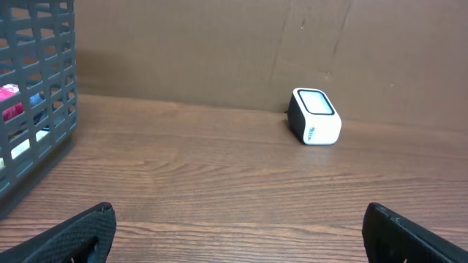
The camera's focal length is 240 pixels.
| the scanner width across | 0.12 m |
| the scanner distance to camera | 0.50 m |
